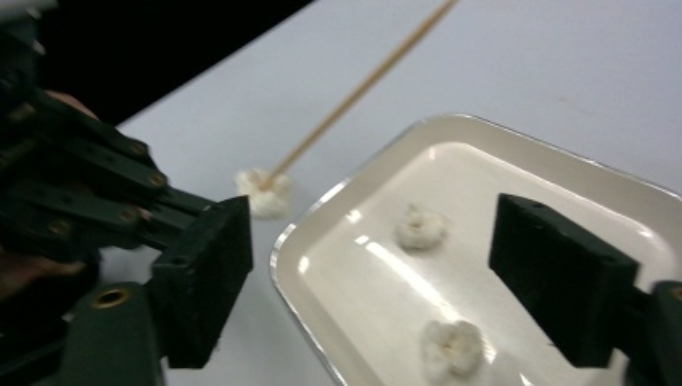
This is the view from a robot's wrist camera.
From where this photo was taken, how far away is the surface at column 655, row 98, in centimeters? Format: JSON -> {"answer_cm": 19.5}
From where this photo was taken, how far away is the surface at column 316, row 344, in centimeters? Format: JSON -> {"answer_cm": 15.3}
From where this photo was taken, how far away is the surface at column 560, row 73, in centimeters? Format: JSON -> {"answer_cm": 23.5}
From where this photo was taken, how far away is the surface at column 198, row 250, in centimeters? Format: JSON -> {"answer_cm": 7.0}
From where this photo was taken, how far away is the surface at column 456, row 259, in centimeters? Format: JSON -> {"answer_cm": 17.2}
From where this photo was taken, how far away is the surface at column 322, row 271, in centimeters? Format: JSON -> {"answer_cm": 19.5}
